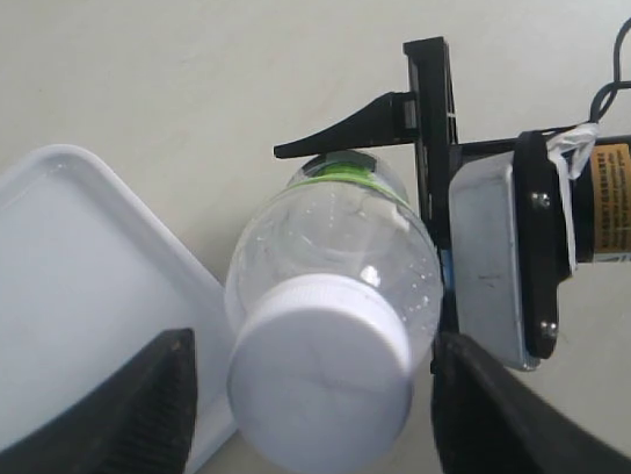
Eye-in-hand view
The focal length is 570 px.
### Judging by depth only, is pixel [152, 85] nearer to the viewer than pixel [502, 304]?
no

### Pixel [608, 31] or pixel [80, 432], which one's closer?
pixel [80, 432]

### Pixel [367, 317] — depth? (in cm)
11.2 cm

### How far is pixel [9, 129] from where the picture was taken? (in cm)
33.8 cm

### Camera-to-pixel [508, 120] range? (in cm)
36.4 cm

